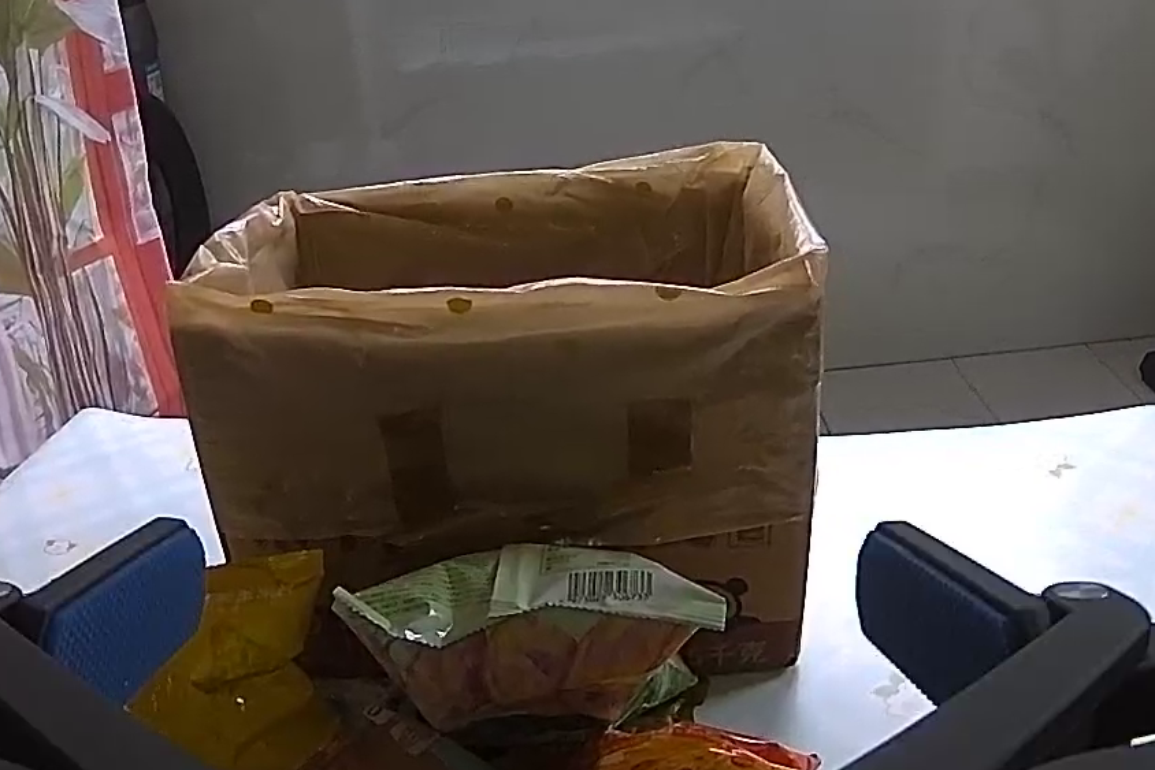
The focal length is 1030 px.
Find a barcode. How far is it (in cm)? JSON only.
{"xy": [611, 587], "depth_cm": 38.8}
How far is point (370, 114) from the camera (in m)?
1.710
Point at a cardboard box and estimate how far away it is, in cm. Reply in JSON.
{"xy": [507, 389], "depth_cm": 44.0}
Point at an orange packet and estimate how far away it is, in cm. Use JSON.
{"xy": [698, 763], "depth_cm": 34.8}
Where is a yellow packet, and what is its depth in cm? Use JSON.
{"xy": [247, 655], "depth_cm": 40.7}
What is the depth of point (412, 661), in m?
0.376
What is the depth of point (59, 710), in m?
0.068
